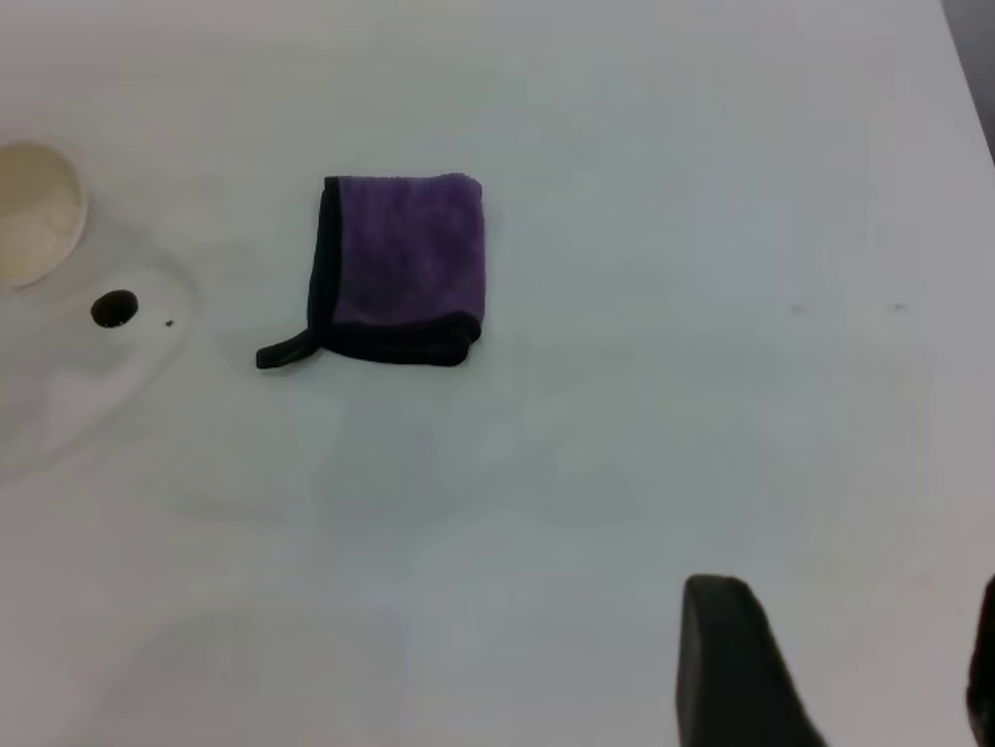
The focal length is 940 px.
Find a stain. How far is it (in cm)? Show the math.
Pixel: (114, 308)
Endpoints: (93, 320), (136, 298)
Size in the image = √((136 − 93)² + (320 − 298)²) = 48 px
Real size ≈ 2.8 cm
Distance = focal length × real size / size in the image = 940 × 2.8 / 48 = 54.8 cm
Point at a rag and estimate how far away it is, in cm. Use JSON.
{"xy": [401, 265], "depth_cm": 57.1}
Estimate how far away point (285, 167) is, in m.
0.63
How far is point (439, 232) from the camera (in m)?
0.58
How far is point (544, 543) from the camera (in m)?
0.49
